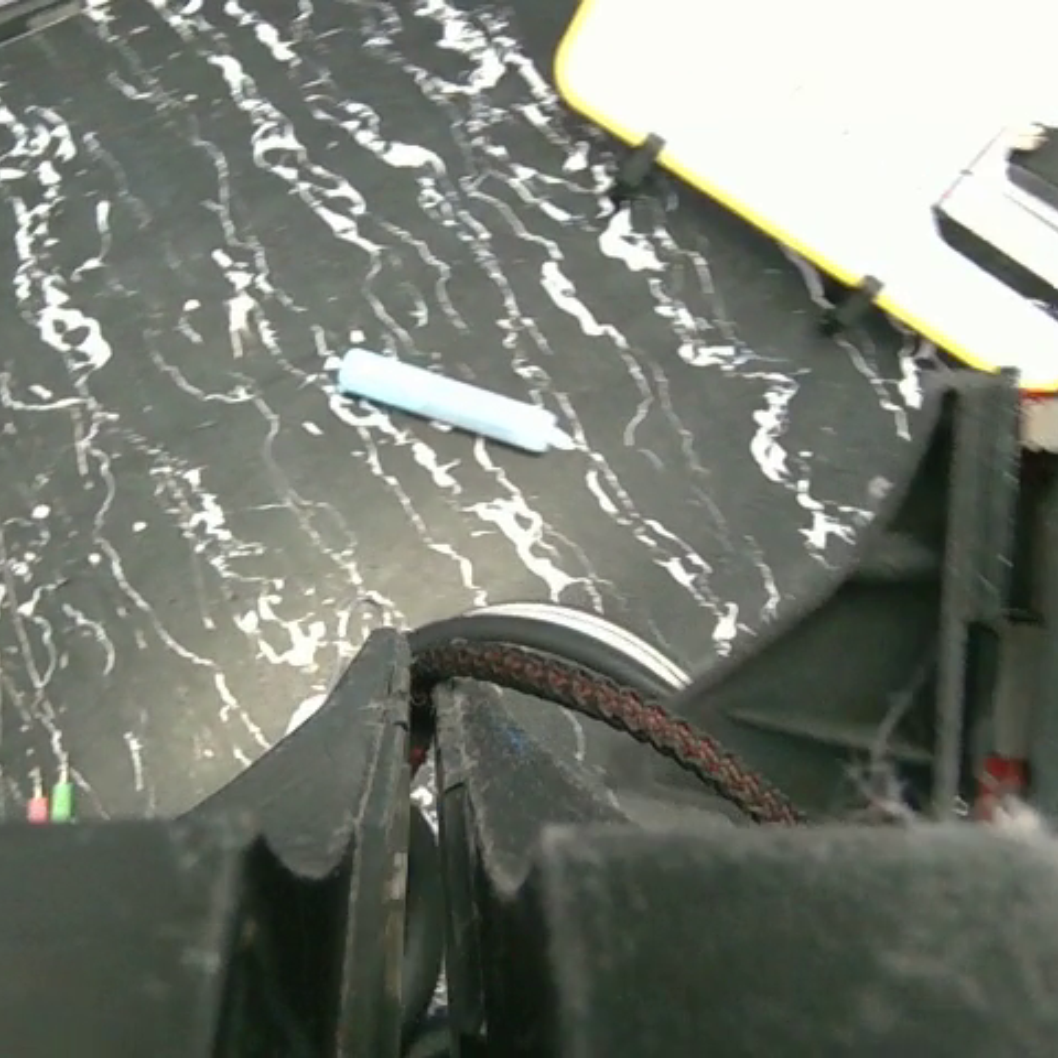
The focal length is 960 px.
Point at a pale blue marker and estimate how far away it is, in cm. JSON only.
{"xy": [380, 380], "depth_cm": 50.7}
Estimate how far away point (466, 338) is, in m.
0.54
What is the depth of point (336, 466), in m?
0.51
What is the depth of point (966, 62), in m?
0.49
